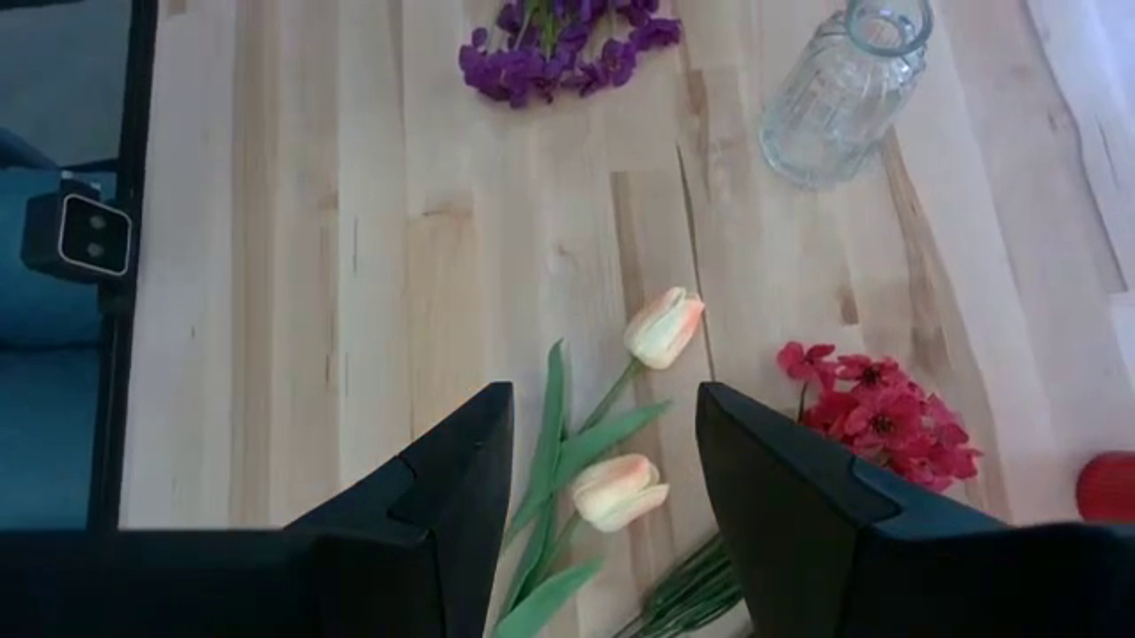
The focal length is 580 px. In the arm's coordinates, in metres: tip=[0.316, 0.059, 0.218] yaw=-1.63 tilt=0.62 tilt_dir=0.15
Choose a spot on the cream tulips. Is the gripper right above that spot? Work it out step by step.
Cream tulips: pixel (642, 415)
Spot straight below the gripper: (643, 443)
Gap right in the image ≈ 0.000 m
Gap up in the image ≈ 0.014 m
Image right, in the arm's axes = (cos(yaw), sin(yaw)) = (cos(-1.63), sin(-1.63)) = (-0.059, -0.998)
Image up, in the arm's axes = (-sin(yaw), cos(yaw)) = (0.998, -0.059)
Move = gap right × image right + gap up × image up = 0.000 × (-0.059, -0.998) + 0.014 × (0.998, -0.059) = (0.014, -0.001) m
Goal = tip + move = (0.316, 0.059) + (0.014, -0.001) = (0.330, 0.058) m
Length of the move = √(0.014² + (-0.001)²) = 0.014 m
Lined up (within 0.02 m)? 0.014 < 0.02, so yes
